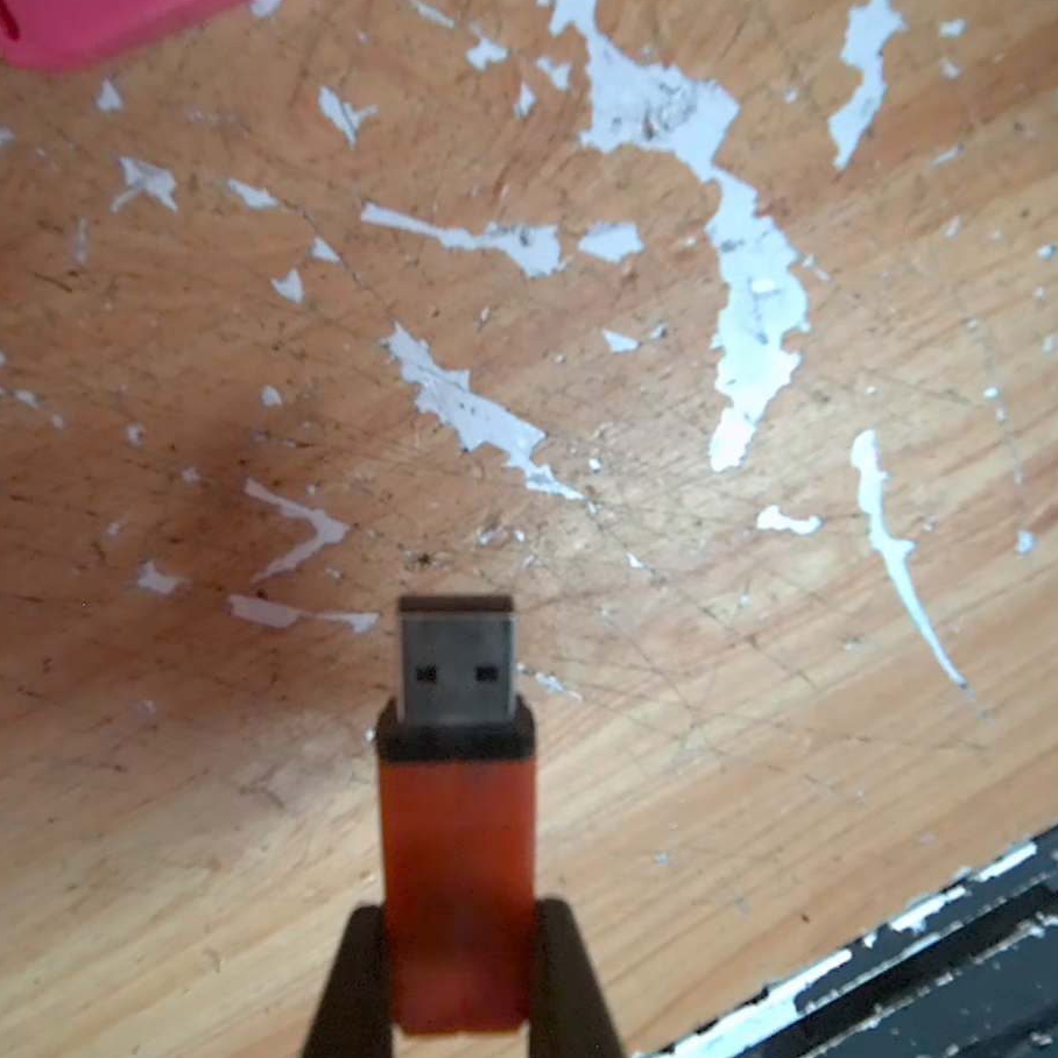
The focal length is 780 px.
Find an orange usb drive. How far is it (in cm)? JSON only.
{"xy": [458, 806], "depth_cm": 8.4}
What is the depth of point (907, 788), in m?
0.14
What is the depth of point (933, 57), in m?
0.11
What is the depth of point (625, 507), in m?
0.12
